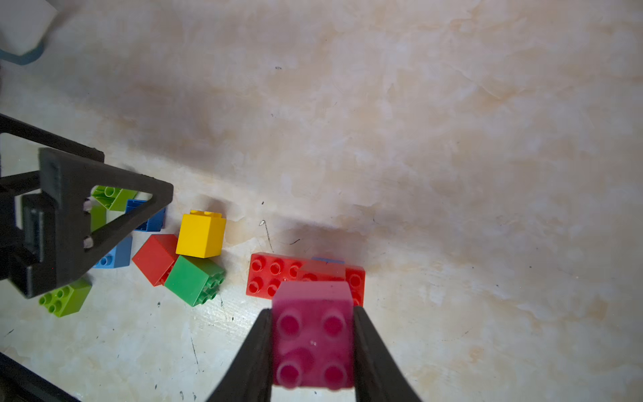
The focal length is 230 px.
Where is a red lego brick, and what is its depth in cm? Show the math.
Pixel: (155, 258)
Endpoints: (143, 244), (172, 267)
Apparent size = sqrt((172 - 143)^2 + (267 - 244)^2) = 37 px
Real size: about 4.0 cm
Depth = focal length * real size / apparent size = 230 * 4.0 / 37 = 24.9 cm
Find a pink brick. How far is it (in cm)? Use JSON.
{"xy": [311, 306], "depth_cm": 8.6}
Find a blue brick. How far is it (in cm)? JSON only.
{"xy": [157, 223], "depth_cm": 25.6}
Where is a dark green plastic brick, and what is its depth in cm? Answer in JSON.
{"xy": [195, 278], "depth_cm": 22.1}
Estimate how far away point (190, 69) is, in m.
0.299
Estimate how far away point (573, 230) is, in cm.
21.5
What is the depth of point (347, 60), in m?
0.273
